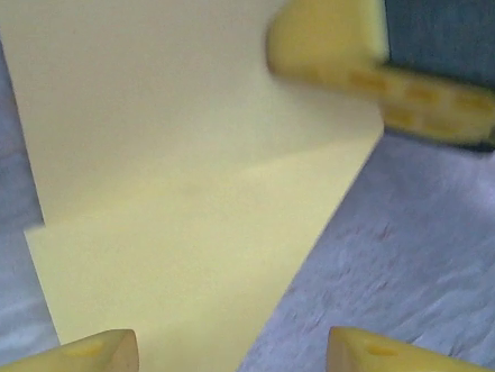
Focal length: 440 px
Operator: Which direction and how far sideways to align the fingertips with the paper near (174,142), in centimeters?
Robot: Close to 1.7cm to the left.
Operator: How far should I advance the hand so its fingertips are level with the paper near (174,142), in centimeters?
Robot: 5.5cm or so.
